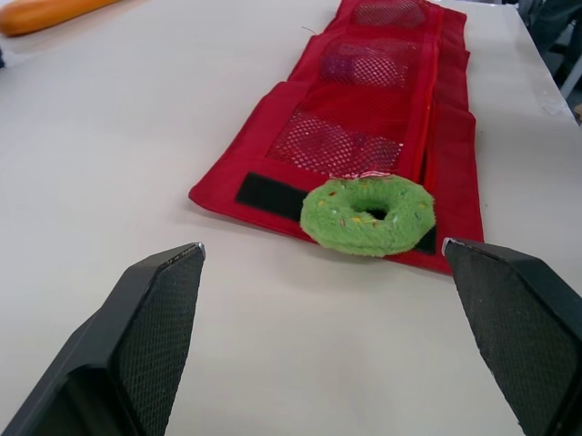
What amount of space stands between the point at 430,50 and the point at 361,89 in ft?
0.33

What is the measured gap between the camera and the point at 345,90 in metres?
0.32

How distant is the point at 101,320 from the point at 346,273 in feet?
0.48

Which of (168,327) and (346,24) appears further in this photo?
(346,24)

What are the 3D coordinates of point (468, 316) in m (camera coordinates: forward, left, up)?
(0.090, -0.045, -0.025)

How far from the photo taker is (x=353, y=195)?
0.20 metres

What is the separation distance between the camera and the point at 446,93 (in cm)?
33.2

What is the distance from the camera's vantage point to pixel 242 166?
0.24 meters

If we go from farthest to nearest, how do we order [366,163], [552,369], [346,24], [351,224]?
[346,24]
[366,163]
[351,224]
[552,369]

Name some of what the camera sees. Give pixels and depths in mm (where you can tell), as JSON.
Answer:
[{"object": "ring", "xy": [367, 214]}, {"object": "black strip", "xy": [274, 193], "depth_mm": 227}]

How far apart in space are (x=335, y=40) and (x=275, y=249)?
0.28 meters

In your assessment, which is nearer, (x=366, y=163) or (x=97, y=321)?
(x=97, y=321)

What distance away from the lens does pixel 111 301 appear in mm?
66

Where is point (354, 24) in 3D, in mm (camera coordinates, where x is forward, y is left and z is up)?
(420, -73, 231)

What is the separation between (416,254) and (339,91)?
7.08 inches

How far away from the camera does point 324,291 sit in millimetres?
184

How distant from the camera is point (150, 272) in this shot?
0.07 meters

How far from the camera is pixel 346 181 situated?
0.21m
